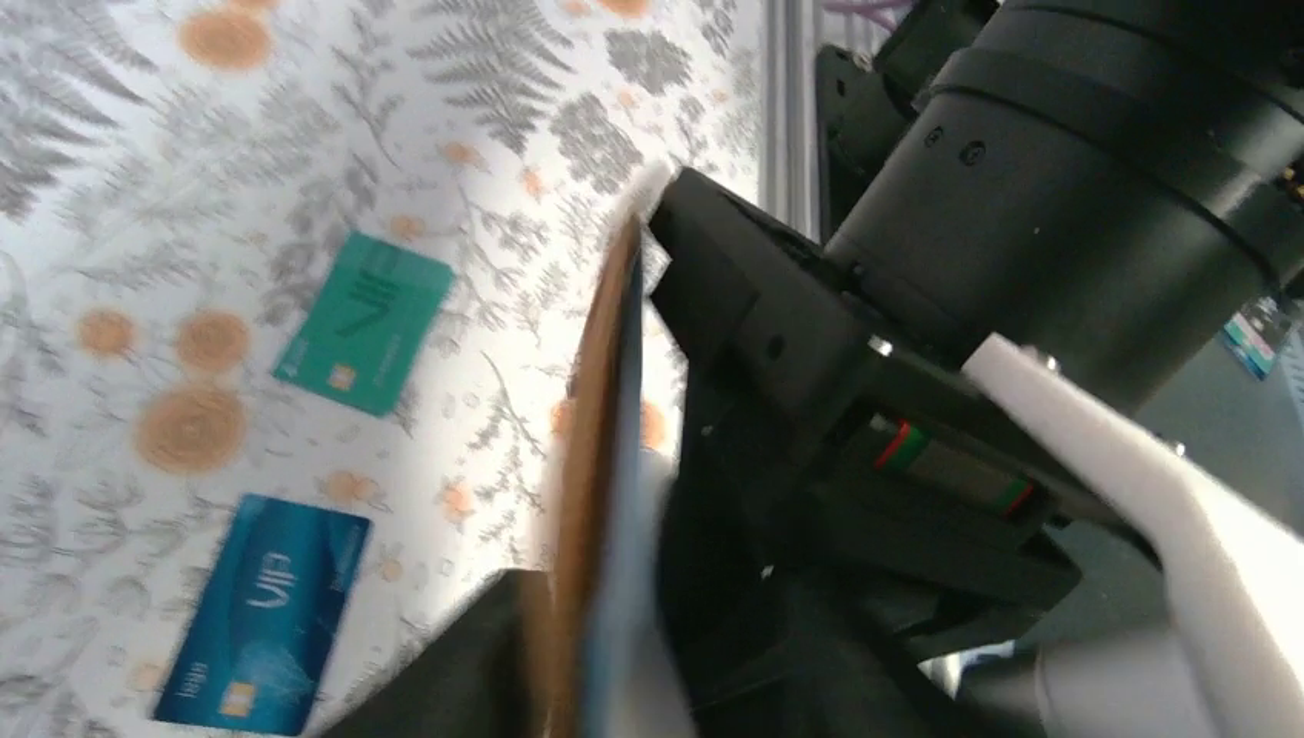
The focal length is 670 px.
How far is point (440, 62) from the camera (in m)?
0.39
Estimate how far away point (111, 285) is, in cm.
28.9
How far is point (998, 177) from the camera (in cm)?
9.5
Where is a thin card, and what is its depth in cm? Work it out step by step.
Position in the image: (242, 683)
Opposite edges: (200, 598), (332, 643)
Size in the image = √((332 − 200)² + (643 − 598)²) = 139 px
Real size ≈ 5.3 cm
Depth = focal length × real size ÷ size in the image = 670 × 5.3 ÷ 139 = 25.5 cm
